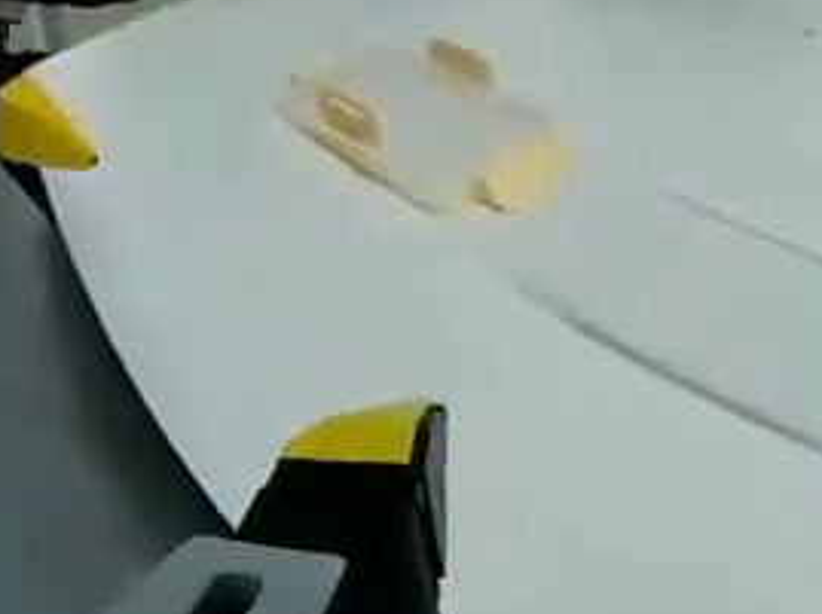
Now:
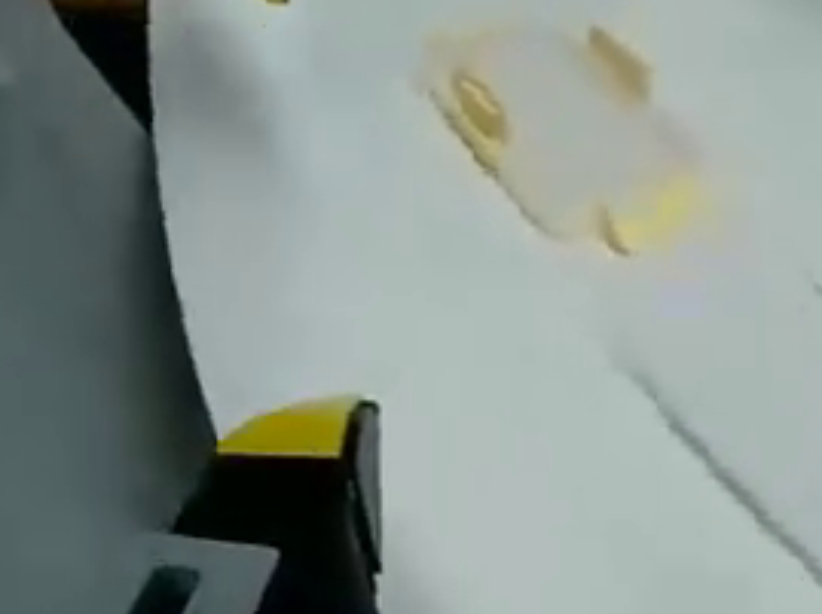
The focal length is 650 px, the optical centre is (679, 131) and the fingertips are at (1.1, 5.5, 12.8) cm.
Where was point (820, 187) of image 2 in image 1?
[668, 130]
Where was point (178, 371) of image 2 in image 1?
[124, 409]
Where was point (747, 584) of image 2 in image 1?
[693, 438]
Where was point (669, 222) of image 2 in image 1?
[541, 179]
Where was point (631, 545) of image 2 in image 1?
[579, 436]
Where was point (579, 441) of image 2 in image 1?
[504, 363]
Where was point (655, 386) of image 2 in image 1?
[562, 307]
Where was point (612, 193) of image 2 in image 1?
[483, 166]
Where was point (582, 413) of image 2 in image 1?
[501, 341]
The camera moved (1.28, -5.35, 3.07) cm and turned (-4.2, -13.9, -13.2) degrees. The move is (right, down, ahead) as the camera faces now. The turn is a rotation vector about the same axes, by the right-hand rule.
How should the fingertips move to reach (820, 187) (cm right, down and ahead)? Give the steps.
Same point in image 1: (668, 130)
Lens distortion: small
With the camera's turn undone = (668, 130) rotated by (4.2, 13.9, 13.2) degrees = (833, 98)
Parallax in y = 98 - 187 = -89 px
Pixels from centre = 98 - 131 = -33 px
Depth = (focal length * move down - pixels from centre * move ahead) / parallax = (650 * (-5.35) - (-33) * 3.07) / (-89) = (-3477.5 - (-101.31)) / (-89) = -3376.19 / (-89) = 37.9 cm
Right of the camera ~ 8.4 cm
Down from the camera ~ 3.3 cm
From the fingertips = (right, down, depth) - fingertips = (8.4, 3.3, 37.9) - (1.1, 5.5, 12.8) = (7.3, -2.2, 25.1) cm
Between the fingers? no
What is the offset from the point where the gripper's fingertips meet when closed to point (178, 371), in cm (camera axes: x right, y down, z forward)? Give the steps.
Same point in image 1: (124, 409)
Lens distortion: too large to triangulate
Estimated depth ~ 19.9 cm
Right of the camera ~ -21.1 cm
Down from the camera ~ 10.1 cm
From the fingertips = (right, down, depth) - fingertips = (-21.1, 10.1, 19.9) - (1.1, 5.5, 12.8) = (-22.2, 4.6, 7.1) cm
Between the fingers? no
